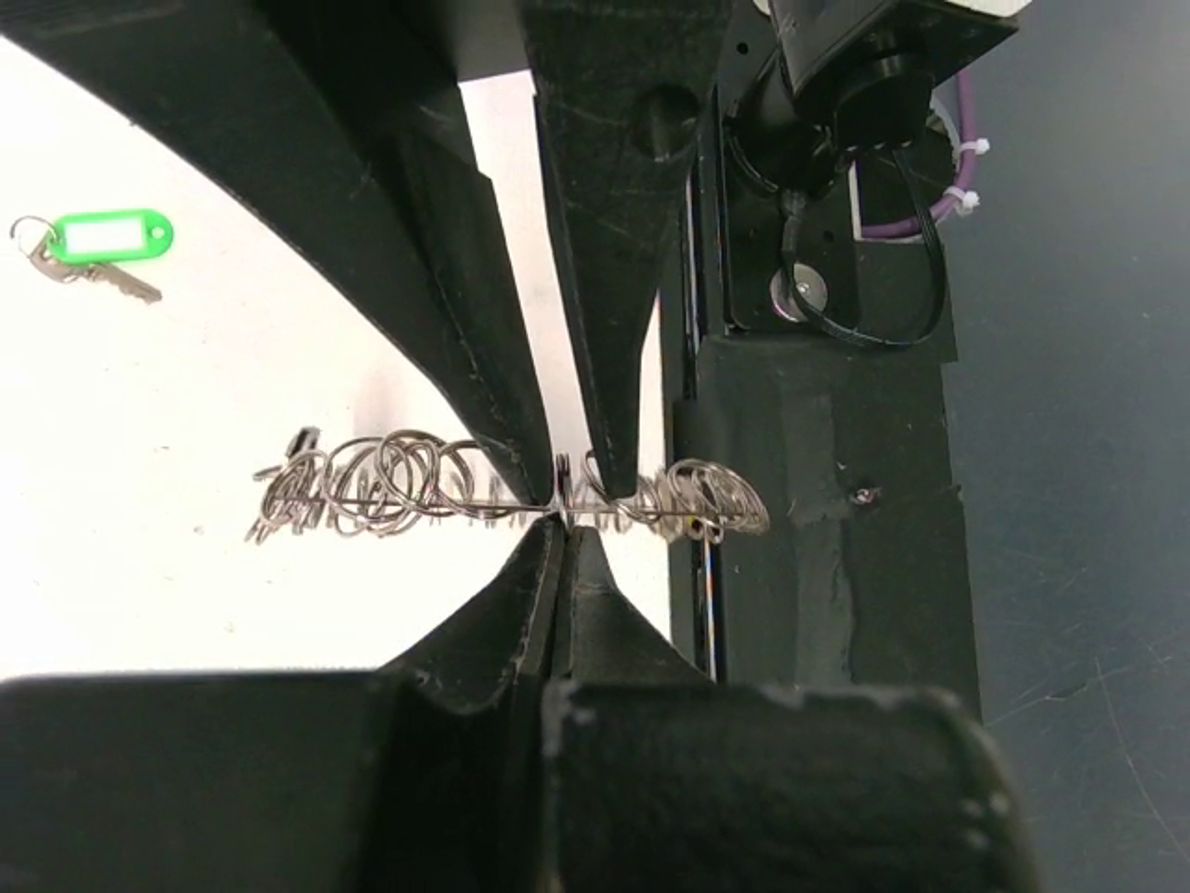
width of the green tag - 2 cm
